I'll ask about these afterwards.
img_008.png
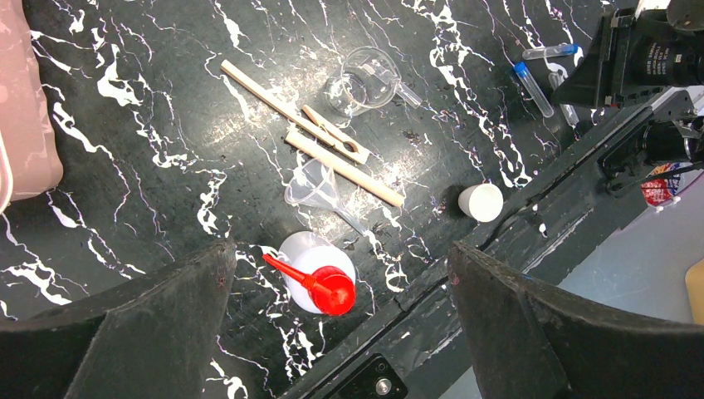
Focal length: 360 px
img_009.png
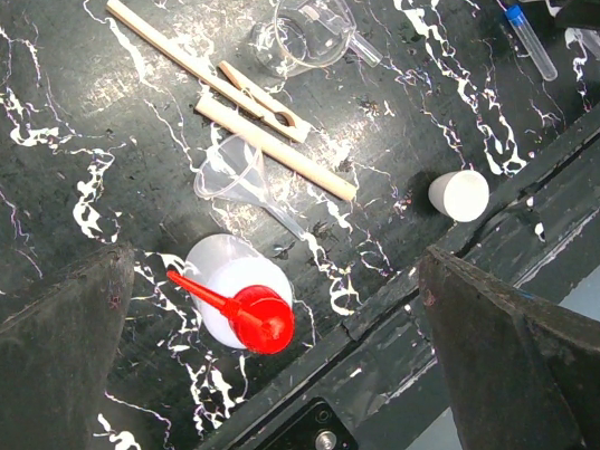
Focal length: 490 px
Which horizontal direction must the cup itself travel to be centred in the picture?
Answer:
left
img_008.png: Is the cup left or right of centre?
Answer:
right
